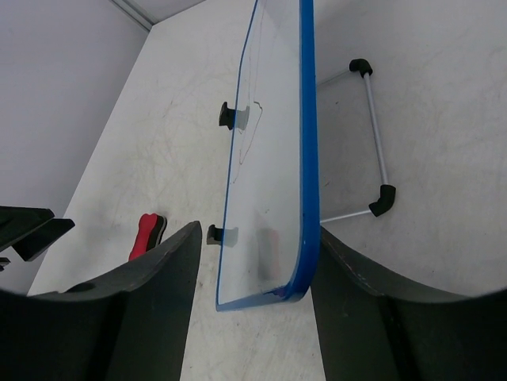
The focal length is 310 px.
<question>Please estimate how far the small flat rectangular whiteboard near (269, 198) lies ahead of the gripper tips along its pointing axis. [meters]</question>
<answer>0.010 m</answer>
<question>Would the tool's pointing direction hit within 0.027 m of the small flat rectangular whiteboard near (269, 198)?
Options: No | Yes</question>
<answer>Yes</answer>
